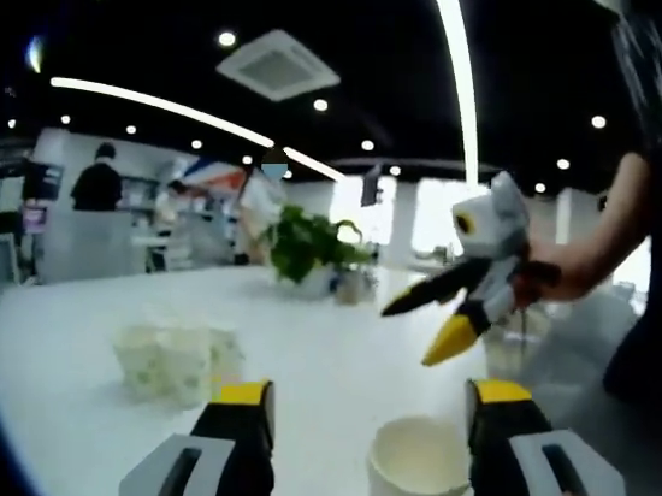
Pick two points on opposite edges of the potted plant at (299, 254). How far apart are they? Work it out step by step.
Actual span ~ 27.7 cm
Opposite edges: (277, 273), (341, 220)
Span in the image = sqrt((341 - 277)**2 + (273 - 220)**2) = 83 px
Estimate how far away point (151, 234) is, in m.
3.383
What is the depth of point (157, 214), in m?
3.334
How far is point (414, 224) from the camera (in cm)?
522.0
